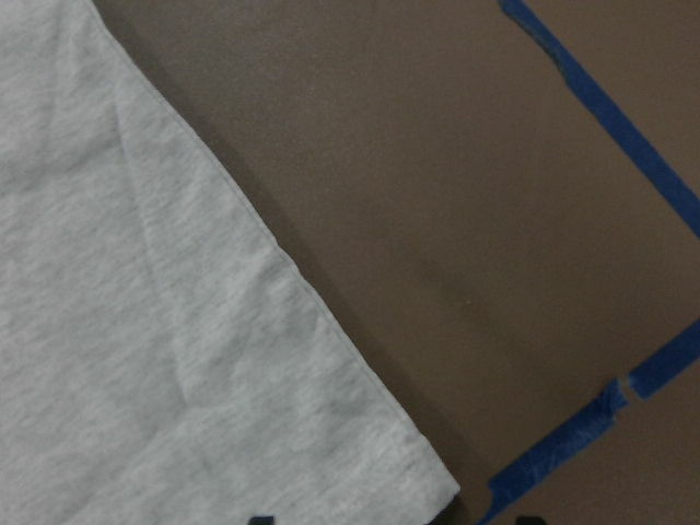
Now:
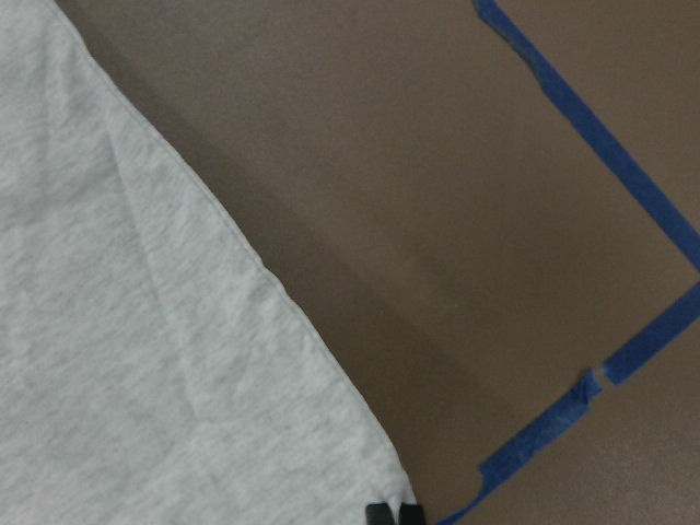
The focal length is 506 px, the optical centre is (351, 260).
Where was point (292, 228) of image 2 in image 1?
[298, 211]
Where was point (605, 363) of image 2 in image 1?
[632, 374]
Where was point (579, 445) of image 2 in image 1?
[601, 463]
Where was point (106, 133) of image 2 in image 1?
[113, 105]
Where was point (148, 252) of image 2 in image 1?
[145, 226]
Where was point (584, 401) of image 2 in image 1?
[608, 415]
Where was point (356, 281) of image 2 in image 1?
[362, 270]
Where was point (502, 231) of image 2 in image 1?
[521, 225]
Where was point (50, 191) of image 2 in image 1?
[51, 160]
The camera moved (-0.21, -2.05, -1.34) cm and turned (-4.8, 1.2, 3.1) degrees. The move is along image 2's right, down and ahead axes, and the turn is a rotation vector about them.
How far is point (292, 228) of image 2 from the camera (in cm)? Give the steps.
Match in image 1: (298, 211)
Lens distortion: small
With the camera's turn undone = (298, 211) rotated by (4.8, -1.2, -3.1) degrees = (283, 171)
Disparity in y = 171 − 228 = -57 px
Pixels from centre = 171 − 260 = -89 px
Depth = (focal length × move down − pixels from centre × move ahead) / disparity = (506 × (-2.05) − (-89) × (-1.34)) / (-57) = (-1037.3 − 119.26) / (-57) = -1156.56 / (-57) = 20.3 cm
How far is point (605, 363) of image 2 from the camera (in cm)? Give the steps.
Match in image 1: (632, 374)
Lens distortion: small
With the camera's turn undone = (632, 374) rotated by (4.8, -1.2, -3.1) degrees = (619, 315)
Disparity in y = 315 − 363 = -48 px
Pixels from centre = 315 − 260 = 55 px
Depth = (focal length × move down − pixels from centre × move ahead) / disparity = (506 × (-2.05) − 55 × (-1.34)) / (-48) = (-1037.3 − (-73.7)) / (-48) = -963.6 / (-48) = 20.1 cm
